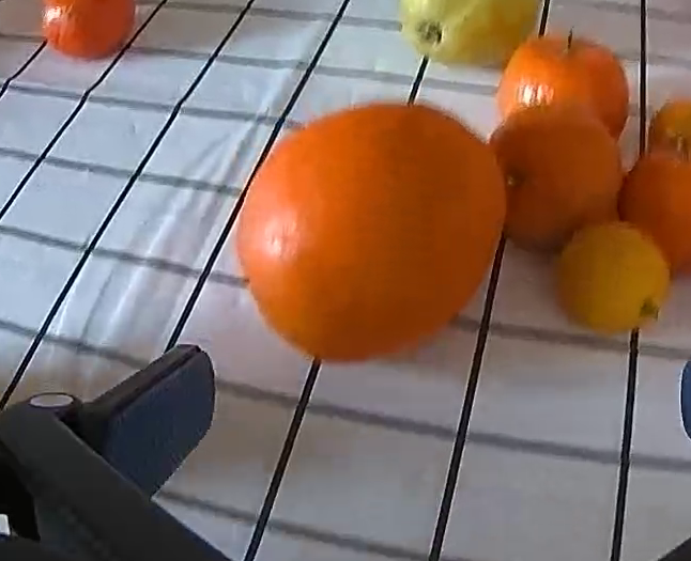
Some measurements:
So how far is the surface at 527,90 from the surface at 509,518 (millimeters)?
150
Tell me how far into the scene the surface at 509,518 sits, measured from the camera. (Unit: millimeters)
205
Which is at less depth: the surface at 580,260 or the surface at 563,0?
surface at 580,260
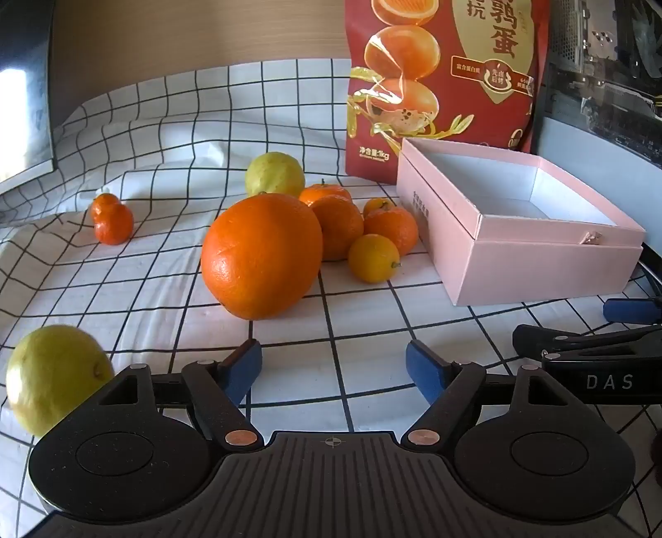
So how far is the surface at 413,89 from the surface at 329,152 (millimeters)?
138
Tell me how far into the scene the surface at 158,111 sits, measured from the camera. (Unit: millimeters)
347
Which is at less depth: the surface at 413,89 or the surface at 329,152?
surface at 413,89
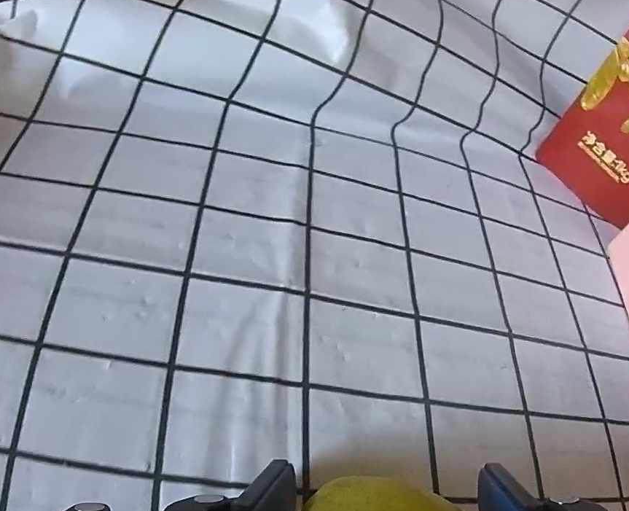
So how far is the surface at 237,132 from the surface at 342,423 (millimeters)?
154
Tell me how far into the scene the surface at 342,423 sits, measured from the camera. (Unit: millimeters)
179
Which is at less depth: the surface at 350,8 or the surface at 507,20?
surface at 350,8
